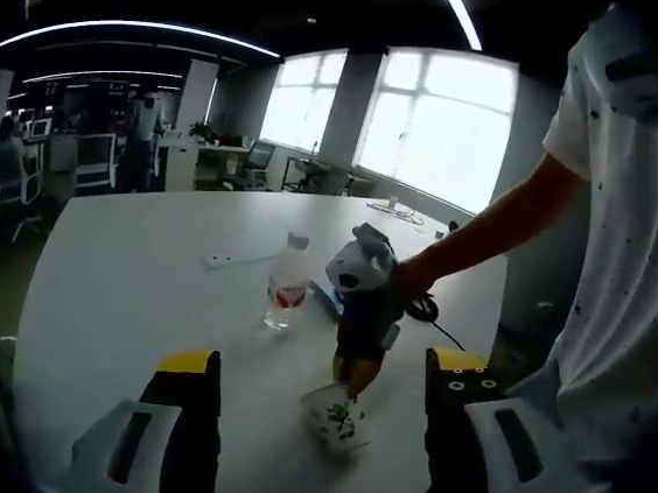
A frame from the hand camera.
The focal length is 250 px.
How far away does the point at (153, 238) sit from the point where this was shot? Tell me briefly.
=> About 52.5 cm from the camera.
Is it the case that the point at (491, 253) lies farther from the camera than the point at (429, 280)? Write 1 for yes and 0 for no.
=> 0
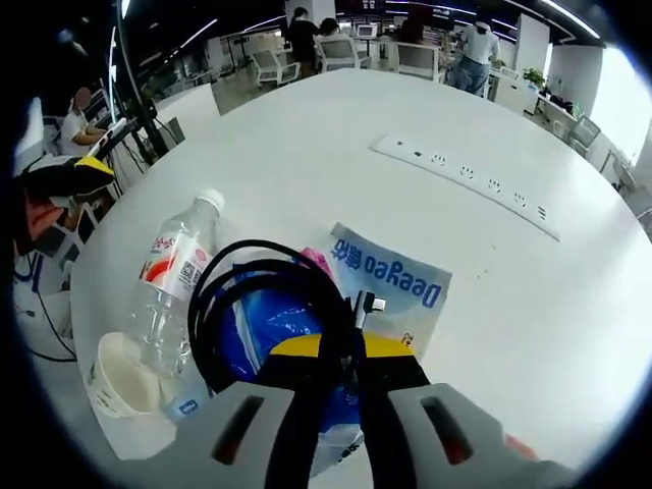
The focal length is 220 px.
How far away does the point at (341, 268) sit from the point where this was shot? Tell me briefly.
=> About 16.3 cm from the camera.
Is it the case that the point at (259, 351) lies farther from the camera than the point at (449, 176)? Write 1 for yes and 0 for no.
=> 0
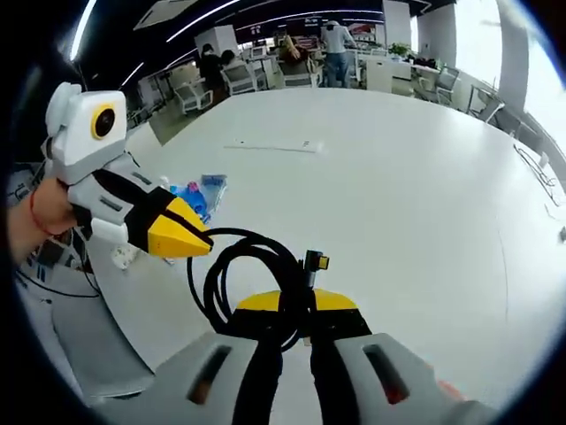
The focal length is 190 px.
How far away does the point at (178, 227) sit from the point where this was shot? Tell me briefly.
=> About 11.4 cm from the camera.
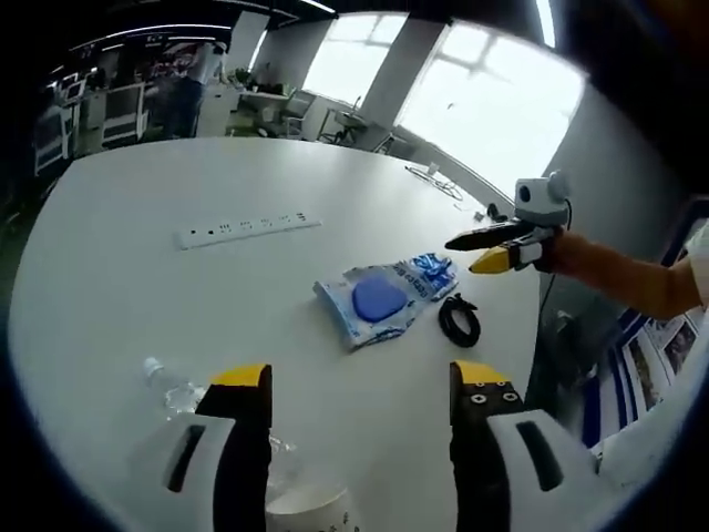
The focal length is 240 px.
How far away does the point at (275, 99) sit from the point where this was shot? Tell me briefly.
=> About 255.4 cm from the camera.
